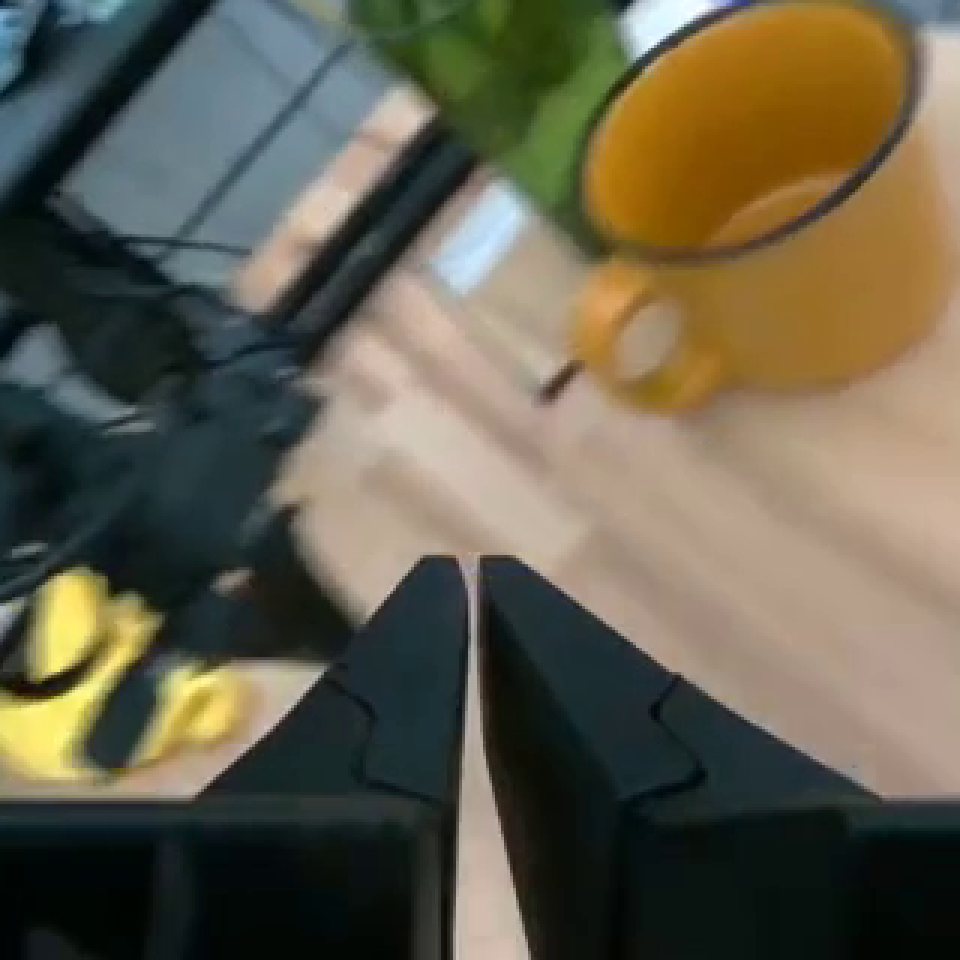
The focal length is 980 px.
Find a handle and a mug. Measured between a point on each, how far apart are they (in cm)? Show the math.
Handle: pixel (679, 385), depth ~ 35.3 cm
Mug: pixel (760, 169), depth ~ 36.3 cm
Offset across the image ~ 8.7 cm
Depth offset = 36.3 - 35.3 = 1.0 cm
Straight-line distance = sqrt(offset across the image**2 + depth offset**2) = sqrt(8.7**2 + 1.0**2) = 8.8 cm
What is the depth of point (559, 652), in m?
0.081
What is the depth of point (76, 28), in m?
1.092
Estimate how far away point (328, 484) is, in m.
0.712
